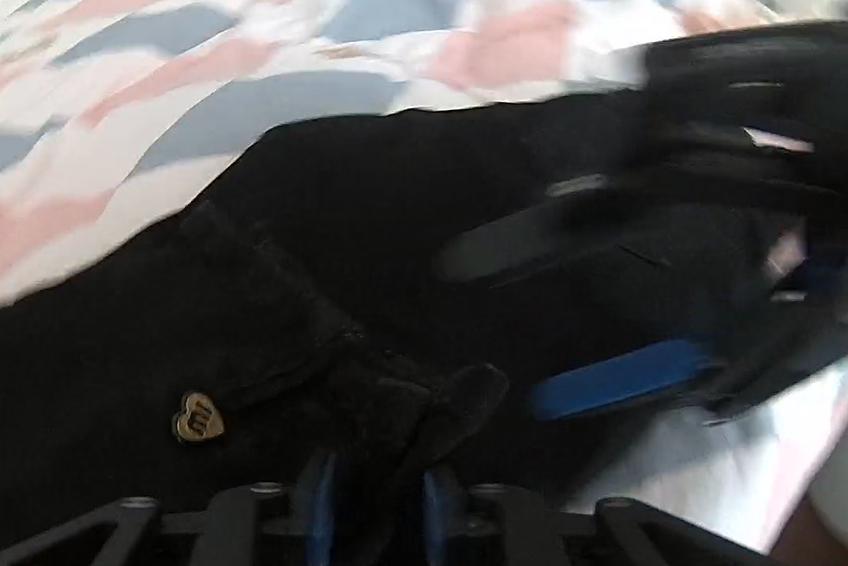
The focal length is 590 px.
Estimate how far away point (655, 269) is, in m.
0.255
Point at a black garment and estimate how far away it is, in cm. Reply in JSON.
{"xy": [38, 384], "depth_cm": 17.8}
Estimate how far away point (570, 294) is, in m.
0.241
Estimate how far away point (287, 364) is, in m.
0.189
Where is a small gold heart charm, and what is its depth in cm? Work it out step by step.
Pixel: (198, 419)
Edges: (171, 426), (219, 410)
Apparent size = sqrt((219 - 171)^2 + (426 - 410)^2) = 51 px
Physical size ≈ 1.6 cm
Depth = focal length * physical size / apparent size = 590 * 1.6 / 51 = 18.5 cm
